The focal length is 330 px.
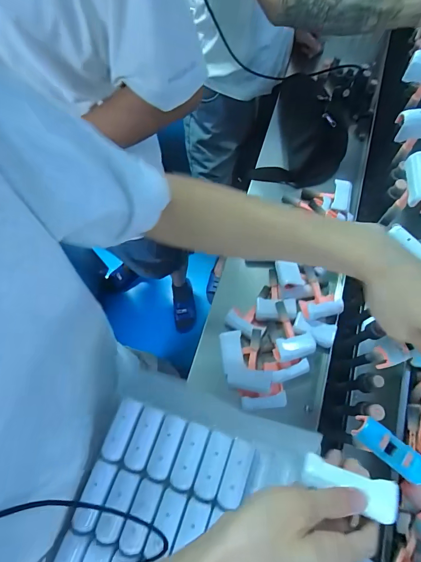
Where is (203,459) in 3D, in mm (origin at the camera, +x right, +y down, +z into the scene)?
(-8, 225, 406)

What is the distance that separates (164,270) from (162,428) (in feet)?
2.354

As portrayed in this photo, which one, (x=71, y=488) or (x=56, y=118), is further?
(x=71, y=488)

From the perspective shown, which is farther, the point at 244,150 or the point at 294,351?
the point at 244,150

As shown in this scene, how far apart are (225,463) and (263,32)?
898mm

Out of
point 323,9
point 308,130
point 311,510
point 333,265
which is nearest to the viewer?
point 311,510

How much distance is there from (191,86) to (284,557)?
1.699 feet

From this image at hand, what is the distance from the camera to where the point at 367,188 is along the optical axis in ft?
2.397

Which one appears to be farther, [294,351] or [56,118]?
[294,351]

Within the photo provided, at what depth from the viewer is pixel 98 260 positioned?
4.910 ft

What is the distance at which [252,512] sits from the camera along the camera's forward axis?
23.6 centimetres

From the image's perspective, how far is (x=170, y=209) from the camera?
34.2 centimetres

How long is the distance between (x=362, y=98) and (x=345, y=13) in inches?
13.01

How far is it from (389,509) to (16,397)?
338 mm

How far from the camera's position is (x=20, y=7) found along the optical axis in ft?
1.190

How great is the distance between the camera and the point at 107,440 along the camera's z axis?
16.83 inches

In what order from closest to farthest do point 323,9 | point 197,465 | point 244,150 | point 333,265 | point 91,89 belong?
point 333,265 < point 197,465 < point 91,89 < point 323,9 < point 244,150

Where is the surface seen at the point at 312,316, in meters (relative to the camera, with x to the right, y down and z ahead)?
(0.188, 0.067, 0.587)

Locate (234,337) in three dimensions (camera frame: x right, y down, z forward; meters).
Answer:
(0.044, 0.103, 0.589)

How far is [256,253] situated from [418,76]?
480mm

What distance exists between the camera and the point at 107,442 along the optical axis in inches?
16.80

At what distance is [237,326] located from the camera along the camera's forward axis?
0.592 meters

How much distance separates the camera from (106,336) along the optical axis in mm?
460
